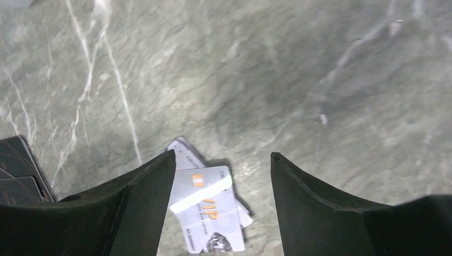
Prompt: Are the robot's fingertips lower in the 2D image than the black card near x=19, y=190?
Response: no

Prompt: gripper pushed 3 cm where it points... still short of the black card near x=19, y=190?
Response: no

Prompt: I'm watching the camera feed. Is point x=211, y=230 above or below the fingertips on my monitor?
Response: below

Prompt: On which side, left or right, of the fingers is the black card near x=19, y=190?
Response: left

